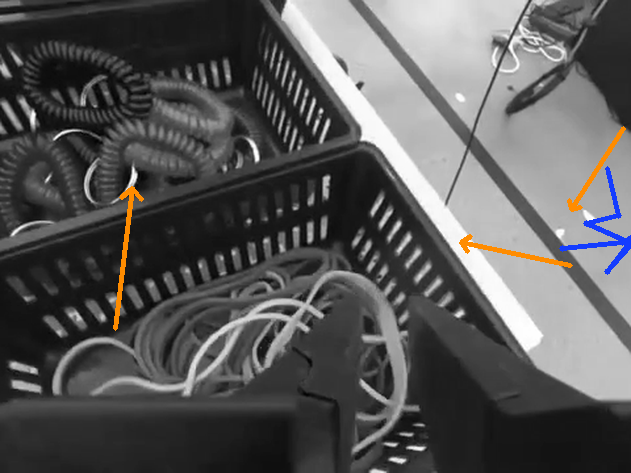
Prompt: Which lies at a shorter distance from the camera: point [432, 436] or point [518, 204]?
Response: Point [432, 436].

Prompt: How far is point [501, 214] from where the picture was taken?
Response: 1.50 metres.

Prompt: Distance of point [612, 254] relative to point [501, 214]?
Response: 0.44 metres.

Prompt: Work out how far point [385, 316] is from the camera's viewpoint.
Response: 0.17 metres.

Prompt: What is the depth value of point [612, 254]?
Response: 1.47 metres.

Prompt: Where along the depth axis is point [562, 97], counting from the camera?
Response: 1.90 metres.

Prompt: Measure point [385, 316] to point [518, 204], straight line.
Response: 1.56 metres.

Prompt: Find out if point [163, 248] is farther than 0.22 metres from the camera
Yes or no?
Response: No.

